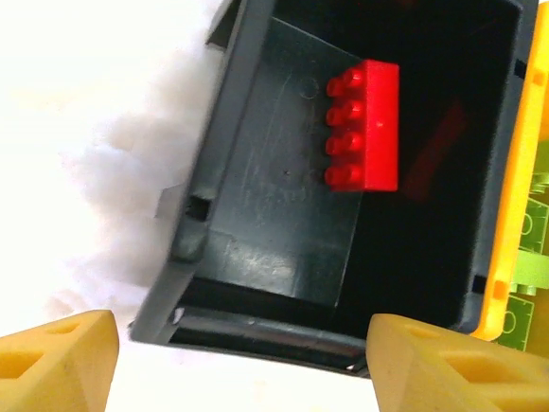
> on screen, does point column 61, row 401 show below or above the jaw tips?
below
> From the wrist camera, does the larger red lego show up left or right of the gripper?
right
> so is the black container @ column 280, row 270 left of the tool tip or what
no
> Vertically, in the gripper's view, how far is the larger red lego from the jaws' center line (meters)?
up by 0.028 m
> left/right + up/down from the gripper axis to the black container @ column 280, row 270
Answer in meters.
right by 0.020 m, then down by 0.051 m
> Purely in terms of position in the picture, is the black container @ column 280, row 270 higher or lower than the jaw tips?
higher
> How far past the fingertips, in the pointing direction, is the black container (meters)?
0.092 m
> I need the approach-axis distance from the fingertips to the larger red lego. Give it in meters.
0.113 m
